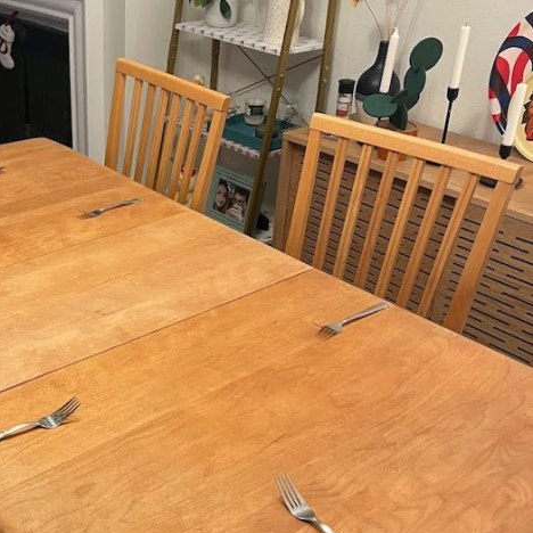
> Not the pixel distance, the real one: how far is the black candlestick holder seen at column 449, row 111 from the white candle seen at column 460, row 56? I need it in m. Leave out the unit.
0.15
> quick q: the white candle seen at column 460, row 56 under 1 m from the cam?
no
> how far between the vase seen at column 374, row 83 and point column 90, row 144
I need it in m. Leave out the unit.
1.23
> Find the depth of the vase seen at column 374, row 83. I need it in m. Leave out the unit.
3.31
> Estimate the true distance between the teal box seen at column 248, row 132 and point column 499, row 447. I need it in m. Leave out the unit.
1.93
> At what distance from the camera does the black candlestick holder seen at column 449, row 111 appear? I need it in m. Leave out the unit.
3.10
